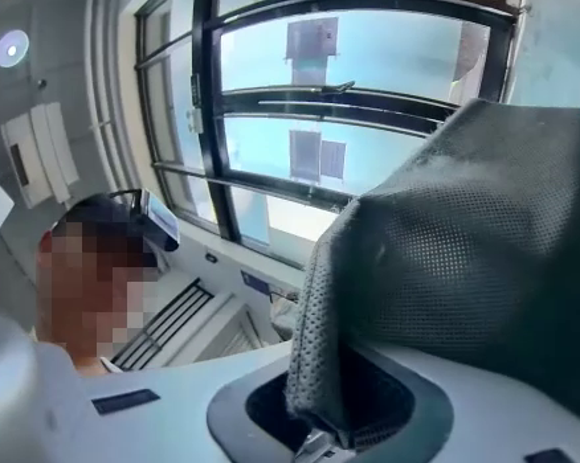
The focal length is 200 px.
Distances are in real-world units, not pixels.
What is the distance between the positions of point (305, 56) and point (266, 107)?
0.54 meters

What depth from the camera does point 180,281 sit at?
11.955 feet

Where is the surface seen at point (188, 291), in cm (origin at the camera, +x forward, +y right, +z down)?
(342.5, -179.2, 102.4)

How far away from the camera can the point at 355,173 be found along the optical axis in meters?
1.47

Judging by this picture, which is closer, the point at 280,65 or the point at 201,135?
the point at 280,65

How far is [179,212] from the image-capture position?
3623 mm

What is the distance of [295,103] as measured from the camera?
57.06 inches

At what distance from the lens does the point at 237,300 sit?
3097mm

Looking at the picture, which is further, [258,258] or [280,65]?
[258,258]

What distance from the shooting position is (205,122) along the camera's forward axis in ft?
6.93

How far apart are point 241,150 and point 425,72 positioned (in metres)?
1.77

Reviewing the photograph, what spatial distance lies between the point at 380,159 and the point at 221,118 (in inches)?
67.46

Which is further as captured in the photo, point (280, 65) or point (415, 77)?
point (280, 65)

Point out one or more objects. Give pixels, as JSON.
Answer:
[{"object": "dust bag", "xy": [509, 262]}]

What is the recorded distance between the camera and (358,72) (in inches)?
42.92

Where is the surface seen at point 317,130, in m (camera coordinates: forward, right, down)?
(1.477, 0.185, -0.794)

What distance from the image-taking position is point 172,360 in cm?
226.8

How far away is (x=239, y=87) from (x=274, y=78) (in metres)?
0.45
